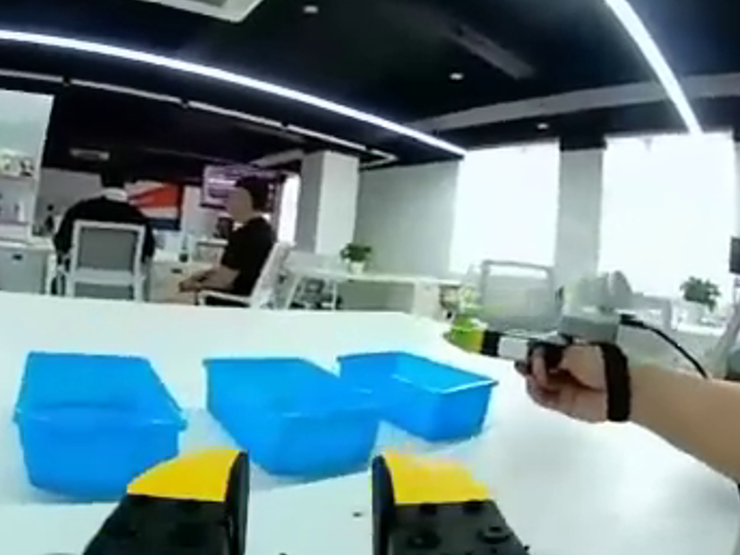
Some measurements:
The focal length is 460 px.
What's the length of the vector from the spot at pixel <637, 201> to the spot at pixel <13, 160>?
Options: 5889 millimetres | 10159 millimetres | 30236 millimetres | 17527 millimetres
5889 millimetres
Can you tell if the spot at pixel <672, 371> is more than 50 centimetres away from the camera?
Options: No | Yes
No
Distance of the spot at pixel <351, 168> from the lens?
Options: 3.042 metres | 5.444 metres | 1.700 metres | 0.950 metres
5.444 metres
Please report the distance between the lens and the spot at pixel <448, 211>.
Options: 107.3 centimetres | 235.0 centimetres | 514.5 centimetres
514.5 centimetres
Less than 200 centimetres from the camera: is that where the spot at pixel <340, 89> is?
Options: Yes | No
No
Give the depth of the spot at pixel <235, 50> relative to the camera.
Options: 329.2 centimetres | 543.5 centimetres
329.2 centimetres
